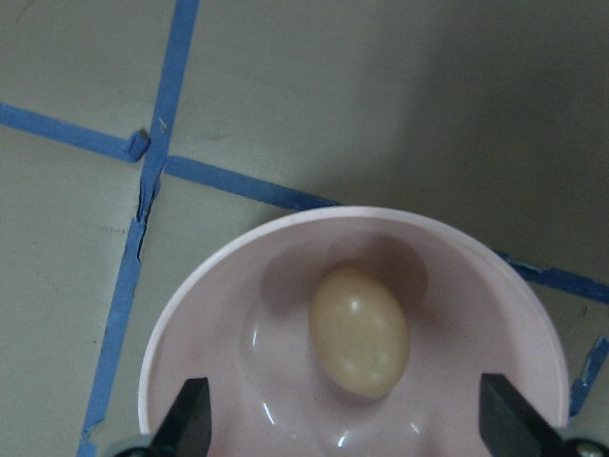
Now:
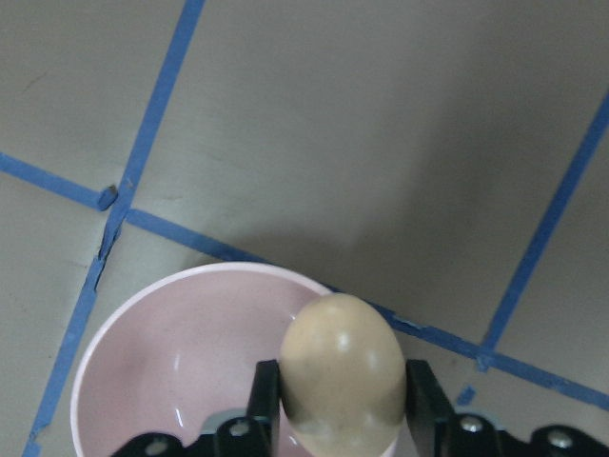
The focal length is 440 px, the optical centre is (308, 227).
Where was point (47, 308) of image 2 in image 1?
[82, 285]
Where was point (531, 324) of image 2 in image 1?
out of view
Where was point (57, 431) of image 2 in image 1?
[114, 427]
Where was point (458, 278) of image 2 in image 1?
out of view
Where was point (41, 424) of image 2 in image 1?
[93, 420]
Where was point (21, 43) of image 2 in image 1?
out of view
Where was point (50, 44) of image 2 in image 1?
out of view
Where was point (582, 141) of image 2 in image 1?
out of view
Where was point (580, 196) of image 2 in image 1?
out of view
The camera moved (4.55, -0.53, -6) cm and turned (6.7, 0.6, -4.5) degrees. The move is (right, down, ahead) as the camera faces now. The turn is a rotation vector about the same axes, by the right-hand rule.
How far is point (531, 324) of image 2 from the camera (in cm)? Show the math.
Same point in image 1: out of view, so can't triangulate
Depth ≈ 27.7 cm
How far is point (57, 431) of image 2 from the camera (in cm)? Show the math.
Same point in image 1: (114, 427)
Lens distortion: small
With the camera's turn undone = (114, 427) rotated by (-6.7, -0.6, 4.5) degrees = (78, 476)
Shift in y = 476 - 431 = 45 px
Pixels from centre = 476 - 227 = 249 px
Depth = (focal length · move down - pixels from centre · move ahead) / shift = (440 · (-0.53) - 249 · (-6)) / 45 = (-233.2 - (-1494)) / 45 = 1260.8 / 45 = 28.0 cm
